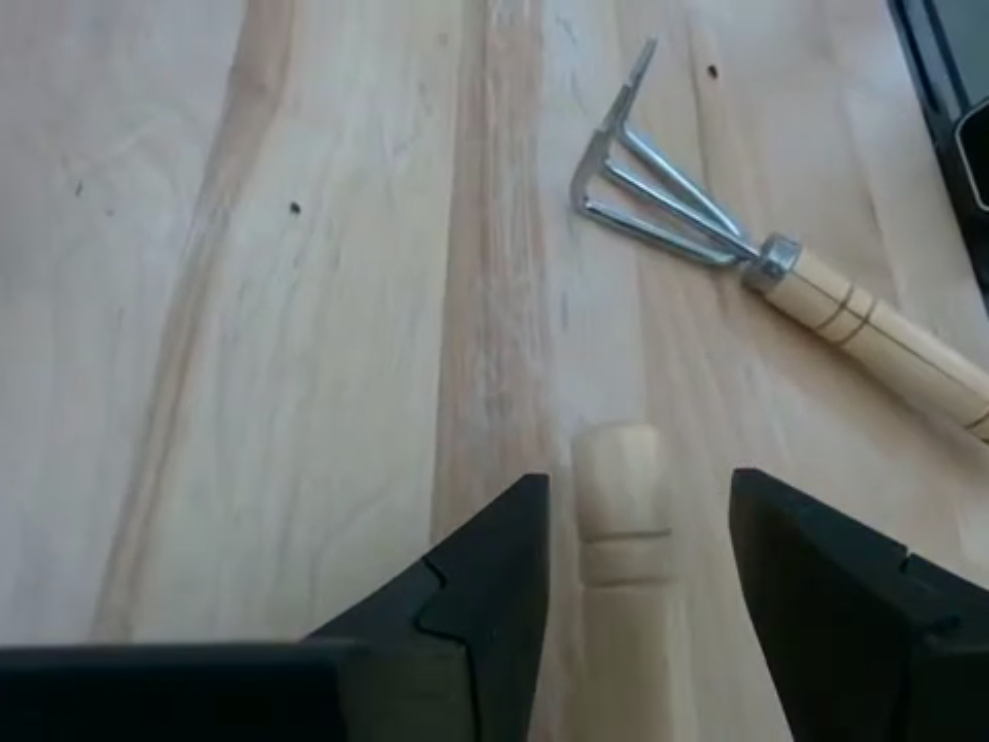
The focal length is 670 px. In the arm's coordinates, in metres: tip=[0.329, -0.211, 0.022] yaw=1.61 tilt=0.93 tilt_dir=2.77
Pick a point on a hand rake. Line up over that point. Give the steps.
Hand rake: at (814, 310)
Where the gripper would land: (588, 518)
Error right in the image ~ 0.061 m
Error up in the image ~ 0.059 m
Image right, in the arm's axes = (cos(yaw), sin(yaw)) = (cos(1.61), sin(1.61)) = (-0.039, 0.999)
Image up, in the arm's axes = (-sin(yaw), cos(yaw)) = (-0.999, -0.039)
Move = error right * image right + error up * image up = 0.061 * (-0.039, 0.999) + 0.059 * (-0.999, -0.039) = (-0.061, 0.059) m
Goal = tip + move = (0.329, -0.211) + (-0.061, 0.059) = (0.268, -0.152) m
Distance to move = sqrt((-0.061)**2 + 0.059**2) = 0.085 m
Lined up to begin with (within 0.02 m)? 0.085 >= 0.02, so no
